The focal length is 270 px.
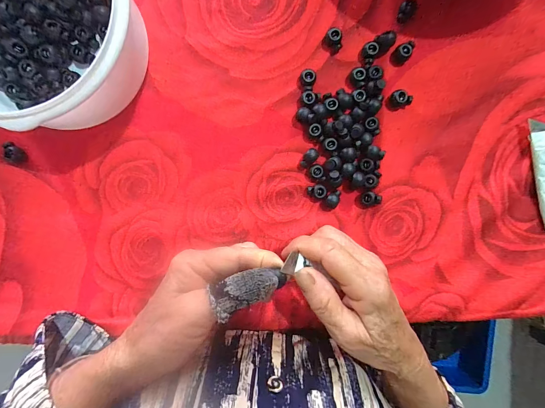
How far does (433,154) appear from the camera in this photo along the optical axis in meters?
0.26

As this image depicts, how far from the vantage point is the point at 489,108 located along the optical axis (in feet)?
0.85

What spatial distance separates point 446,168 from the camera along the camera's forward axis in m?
0.26

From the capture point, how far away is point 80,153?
0.25m

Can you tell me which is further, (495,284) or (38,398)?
(495,284)

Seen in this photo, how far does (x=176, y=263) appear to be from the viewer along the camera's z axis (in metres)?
0.19

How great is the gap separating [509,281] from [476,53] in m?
0.23

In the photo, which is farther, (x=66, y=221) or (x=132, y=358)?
(x=66, y=221)

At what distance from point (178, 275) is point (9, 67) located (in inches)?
8.98

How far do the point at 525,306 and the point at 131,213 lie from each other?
398 millimetres

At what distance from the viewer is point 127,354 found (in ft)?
0.57

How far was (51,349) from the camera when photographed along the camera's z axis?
26.0 cm

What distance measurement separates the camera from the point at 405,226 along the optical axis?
257 millimetres

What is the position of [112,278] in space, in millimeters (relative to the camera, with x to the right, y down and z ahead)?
(-153, 72, 257)

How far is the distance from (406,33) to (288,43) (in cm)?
11.2

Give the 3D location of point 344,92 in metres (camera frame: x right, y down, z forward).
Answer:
(0.068, -0.106, 0.253)

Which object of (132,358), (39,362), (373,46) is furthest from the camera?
(373,46)

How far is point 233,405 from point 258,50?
293mm

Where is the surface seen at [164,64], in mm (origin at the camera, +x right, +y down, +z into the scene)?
(-101, -131, 251)

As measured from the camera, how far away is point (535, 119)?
0.862ft

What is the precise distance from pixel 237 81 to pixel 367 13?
140 millimetres

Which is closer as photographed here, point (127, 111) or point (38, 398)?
point (38, 398)

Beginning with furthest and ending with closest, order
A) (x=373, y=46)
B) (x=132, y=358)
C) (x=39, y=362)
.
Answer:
(x=373, y=46) → (x=39, y=362) → (x=132, y=358)
